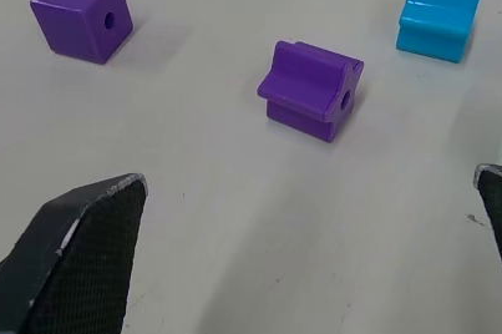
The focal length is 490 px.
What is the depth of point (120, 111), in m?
0.199
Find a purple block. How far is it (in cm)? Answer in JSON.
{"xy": [81, 10], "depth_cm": 19.7}
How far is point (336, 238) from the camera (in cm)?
16.2
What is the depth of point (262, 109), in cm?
20.2
